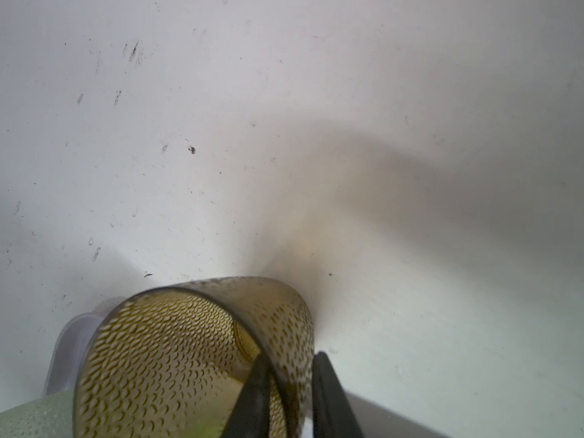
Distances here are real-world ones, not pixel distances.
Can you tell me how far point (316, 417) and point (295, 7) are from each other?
0.211m

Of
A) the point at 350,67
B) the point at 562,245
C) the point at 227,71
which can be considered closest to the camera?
the point at 562,245

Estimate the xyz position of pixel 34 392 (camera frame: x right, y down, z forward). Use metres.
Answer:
(-0.204, 0.128, 0.229)

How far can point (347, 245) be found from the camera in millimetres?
169

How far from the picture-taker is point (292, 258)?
0.581ft

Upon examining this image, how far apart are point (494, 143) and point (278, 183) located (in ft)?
0.404

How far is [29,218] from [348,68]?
0.282 metres

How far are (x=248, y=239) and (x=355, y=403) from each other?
0.109 meters

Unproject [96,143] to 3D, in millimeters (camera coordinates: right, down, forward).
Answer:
(-158, -57, 224)

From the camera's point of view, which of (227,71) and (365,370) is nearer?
(365,370)

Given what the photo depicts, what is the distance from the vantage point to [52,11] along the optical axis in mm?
246

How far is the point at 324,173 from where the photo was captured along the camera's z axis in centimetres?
17.4

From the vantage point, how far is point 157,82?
0.691ft

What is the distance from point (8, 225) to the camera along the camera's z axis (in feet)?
0.807

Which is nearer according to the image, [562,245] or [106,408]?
[106,408]

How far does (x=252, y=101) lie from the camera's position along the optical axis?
188mm

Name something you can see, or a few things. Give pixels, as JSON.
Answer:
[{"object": "dark brown glass", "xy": [160, 372]}]

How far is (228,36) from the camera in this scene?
7.71 inches
